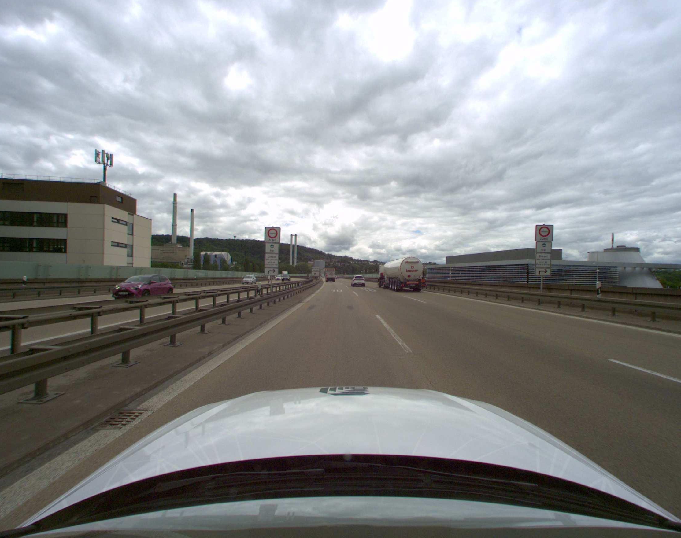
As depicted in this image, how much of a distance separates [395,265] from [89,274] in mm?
25869

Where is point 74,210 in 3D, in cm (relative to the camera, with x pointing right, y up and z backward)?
(-4265, 928, -4767)

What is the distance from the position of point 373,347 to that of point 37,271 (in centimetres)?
2326

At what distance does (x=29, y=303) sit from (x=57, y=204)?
1760 inches

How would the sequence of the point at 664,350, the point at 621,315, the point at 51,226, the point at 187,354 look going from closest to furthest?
the point at 187,354, the point at 664,350, the point at 621,315, the point at 51,226

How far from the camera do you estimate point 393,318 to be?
35.1 feet

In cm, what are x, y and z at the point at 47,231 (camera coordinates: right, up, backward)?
(-4653, 579, -4718)

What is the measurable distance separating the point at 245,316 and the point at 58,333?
191 inches

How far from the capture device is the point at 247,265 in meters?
15.8

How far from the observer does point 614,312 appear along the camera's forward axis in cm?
1061

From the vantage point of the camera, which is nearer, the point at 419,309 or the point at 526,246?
the point at 419,309

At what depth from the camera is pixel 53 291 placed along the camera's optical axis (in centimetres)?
1818

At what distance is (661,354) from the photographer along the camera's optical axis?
225 inches

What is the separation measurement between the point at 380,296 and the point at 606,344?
16638 millimetres

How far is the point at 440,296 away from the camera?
21.7 meters

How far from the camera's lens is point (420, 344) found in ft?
21.8

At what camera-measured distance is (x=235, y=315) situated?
34.1ft

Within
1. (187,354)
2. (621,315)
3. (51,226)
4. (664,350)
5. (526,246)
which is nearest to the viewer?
(187,354)

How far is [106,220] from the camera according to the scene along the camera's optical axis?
48.8 meters

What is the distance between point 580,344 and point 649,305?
16.2 ft

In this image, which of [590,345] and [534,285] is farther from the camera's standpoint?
[534,285]

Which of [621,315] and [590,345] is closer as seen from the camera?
[590,345]

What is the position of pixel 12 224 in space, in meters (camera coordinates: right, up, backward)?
(-60.02, 8.08, -54.25)
